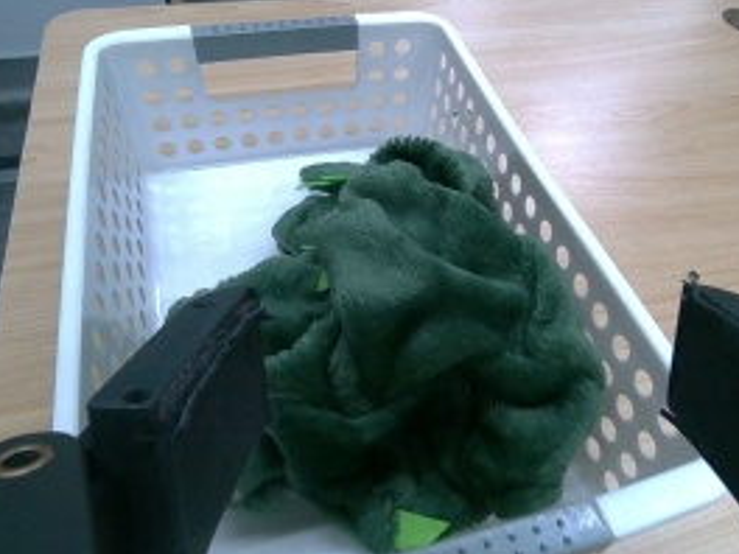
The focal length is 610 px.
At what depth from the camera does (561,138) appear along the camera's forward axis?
37.3 centimetres

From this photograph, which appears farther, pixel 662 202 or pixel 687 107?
pixel 687 107

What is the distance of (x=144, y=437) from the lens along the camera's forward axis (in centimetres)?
6.6

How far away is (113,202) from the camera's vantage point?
0.25 metres

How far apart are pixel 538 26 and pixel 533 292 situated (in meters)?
0.34

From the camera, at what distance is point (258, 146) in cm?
33.6

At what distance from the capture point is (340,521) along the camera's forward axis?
0.21 m

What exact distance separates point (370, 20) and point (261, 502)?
231 mm

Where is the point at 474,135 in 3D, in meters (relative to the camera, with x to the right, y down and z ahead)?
(0.049, -0.066, 0.283)

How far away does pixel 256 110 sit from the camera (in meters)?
0.32

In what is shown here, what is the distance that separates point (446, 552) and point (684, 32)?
0.49 meters

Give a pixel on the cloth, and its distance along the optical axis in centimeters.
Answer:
(429,331), 17.8 centimeters

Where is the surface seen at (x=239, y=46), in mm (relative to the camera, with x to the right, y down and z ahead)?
(-62, -111, 297)

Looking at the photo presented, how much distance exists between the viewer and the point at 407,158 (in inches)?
9.60

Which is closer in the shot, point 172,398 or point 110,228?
point 172,398

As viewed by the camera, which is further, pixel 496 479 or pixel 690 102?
pixel 690 102

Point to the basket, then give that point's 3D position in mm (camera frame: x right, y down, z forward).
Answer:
(113, 216), at (-99, -23, 242)

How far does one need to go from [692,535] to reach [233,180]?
268 mm

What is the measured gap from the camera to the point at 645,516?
14.6 centimetres
